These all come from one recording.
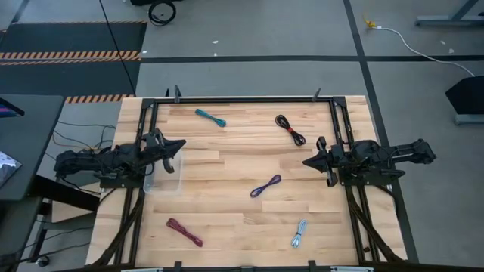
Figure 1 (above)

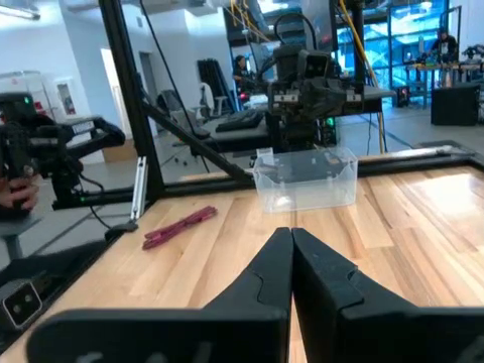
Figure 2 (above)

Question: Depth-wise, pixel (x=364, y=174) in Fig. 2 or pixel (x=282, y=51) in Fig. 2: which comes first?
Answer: Pixel (x=282, y=51) in Fig. 2.

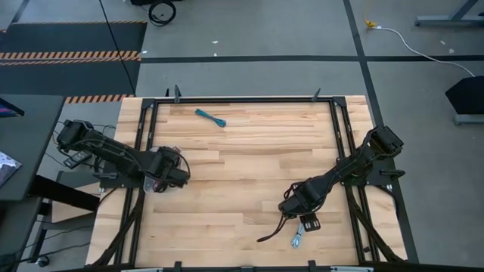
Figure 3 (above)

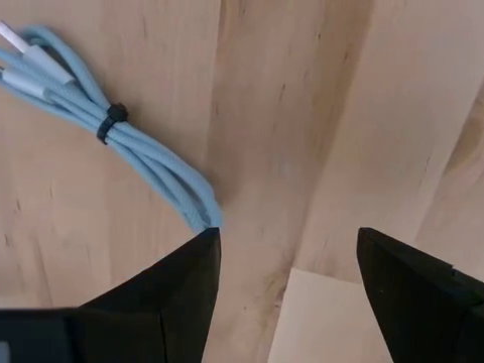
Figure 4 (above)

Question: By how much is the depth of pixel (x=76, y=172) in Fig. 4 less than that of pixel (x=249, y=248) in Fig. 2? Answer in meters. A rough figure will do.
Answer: 0.35 meters.

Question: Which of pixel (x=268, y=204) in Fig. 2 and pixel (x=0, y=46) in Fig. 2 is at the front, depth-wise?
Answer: Pixel (x=268, y=204) in Fig. 2.

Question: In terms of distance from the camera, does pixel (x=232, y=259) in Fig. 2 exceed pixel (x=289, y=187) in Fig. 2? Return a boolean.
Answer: False

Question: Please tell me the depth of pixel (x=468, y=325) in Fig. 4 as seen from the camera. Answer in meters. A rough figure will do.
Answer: 0.06 meters.

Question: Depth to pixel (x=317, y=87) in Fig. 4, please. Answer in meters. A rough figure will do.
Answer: 0.12 meters.

